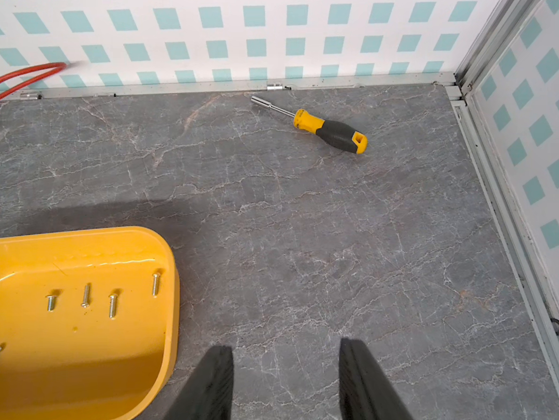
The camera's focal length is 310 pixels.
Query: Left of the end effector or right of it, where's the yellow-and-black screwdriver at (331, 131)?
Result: right
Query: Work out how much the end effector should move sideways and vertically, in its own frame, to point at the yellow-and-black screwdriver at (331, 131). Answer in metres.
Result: right 0.060 m, down 0.041 m
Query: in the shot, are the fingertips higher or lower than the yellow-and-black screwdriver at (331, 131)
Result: lower
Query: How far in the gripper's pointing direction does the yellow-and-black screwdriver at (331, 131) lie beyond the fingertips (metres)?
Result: 0.369 m
